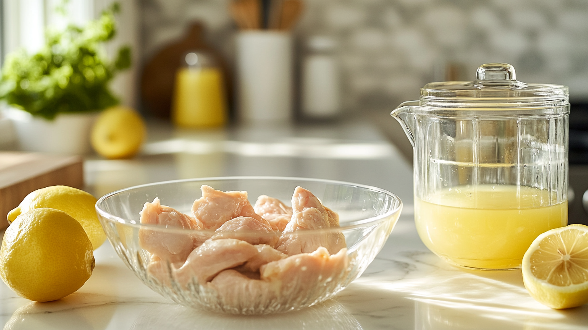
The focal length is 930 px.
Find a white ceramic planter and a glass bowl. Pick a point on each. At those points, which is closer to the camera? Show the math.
White ceramic planter: at (53, 131), depth ≈ 135.1 cm
Glass bowl: at (242, 290), depth ≈ 62.6 cm
Compare the depths: 62.6 < 135.1
Closer to the camera: glass bowl
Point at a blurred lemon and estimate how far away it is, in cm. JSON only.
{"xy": [68, 206], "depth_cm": 76.4}
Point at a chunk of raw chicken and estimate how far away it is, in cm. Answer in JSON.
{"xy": [282, 280], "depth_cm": 62.5}
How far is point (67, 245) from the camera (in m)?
0.678
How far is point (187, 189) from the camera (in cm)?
80.7
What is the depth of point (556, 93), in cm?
72.6
